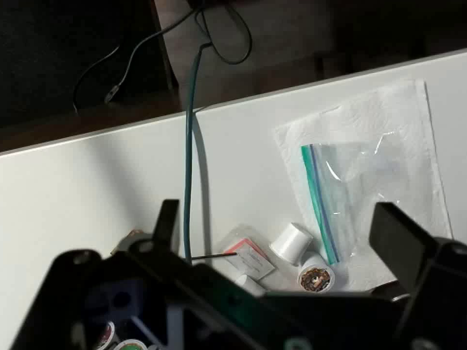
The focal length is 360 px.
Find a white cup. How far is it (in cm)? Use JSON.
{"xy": [290, 244], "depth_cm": 48.7}
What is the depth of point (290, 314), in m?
0.086
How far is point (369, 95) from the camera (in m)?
0.446
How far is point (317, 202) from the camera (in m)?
0.491
